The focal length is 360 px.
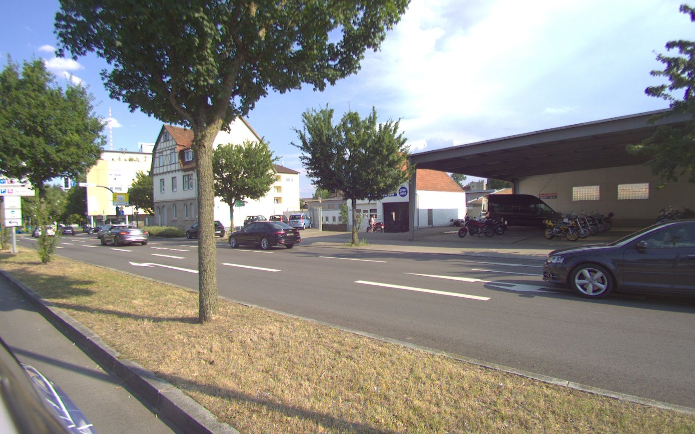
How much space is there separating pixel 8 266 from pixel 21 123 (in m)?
4.64

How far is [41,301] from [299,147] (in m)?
14.7

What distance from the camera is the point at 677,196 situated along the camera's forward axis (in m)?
27.4

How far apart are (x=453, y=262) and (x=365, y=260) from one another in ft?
9.96

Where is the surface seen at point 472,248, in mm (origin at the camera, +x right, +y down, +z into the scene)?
(5880, 1427, 16310)

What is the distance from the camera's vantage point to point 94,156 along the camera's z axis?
12744 mm

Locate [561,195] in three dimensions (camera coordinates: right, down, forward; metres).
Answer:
(20.09, -1.79, 33.01)

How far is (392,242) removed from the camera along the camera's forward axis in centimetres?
2095

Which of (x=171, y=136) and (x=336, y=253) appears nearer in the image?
(x=336, y=253)

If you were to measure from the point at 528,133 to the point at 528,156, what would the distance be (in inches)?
172

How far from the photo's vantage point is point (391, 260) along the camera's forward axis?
1308 cm

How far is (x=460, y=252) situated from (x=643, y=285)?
9261mm

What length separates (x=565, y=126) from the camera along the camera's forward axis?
1555 centimetres

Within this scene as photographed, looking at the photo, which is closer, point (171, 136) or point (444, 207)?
point (444, 207)

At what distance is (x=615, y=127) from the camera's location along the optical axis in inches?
575

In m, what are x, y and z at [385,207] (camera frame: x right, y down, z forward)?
(5.04, -0.97, 42.03)

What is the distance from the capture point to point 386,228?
3733 cm

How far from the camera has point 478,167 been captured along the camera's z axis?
26067 mm

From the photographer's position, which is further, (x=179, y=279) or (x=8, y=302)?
(x=179, y=279)

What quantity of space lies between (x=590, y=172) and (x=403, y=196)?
16146mm

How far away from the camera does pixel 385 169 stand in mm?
17837

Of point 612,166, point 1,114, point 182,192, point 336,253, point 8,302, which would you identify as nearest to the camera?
point 8,302

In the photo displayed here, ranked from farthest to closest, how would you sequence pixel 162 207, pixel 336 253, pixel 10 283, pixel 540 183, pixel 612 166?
pixel 162 207
pixel 540 183
pixel 612 166
pixel 336 253
pixel 10 283
